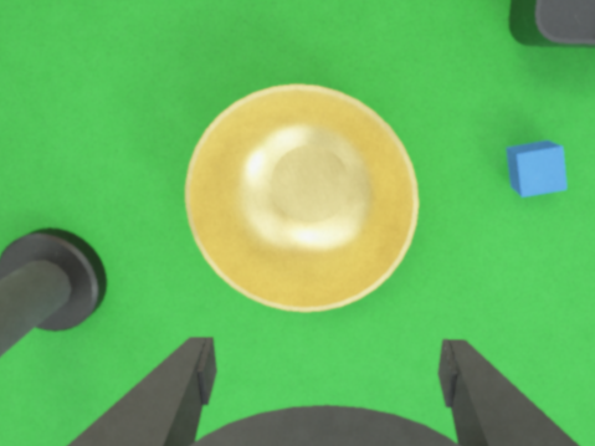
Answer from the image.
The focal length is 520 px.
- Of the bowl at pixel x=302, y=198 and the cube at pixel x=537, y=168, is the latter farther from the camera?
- no
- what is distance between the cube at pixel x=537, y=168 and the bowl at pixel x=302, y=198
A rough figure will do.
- 180 mm
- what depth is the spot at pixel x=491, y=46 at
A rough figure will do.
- 374 mm
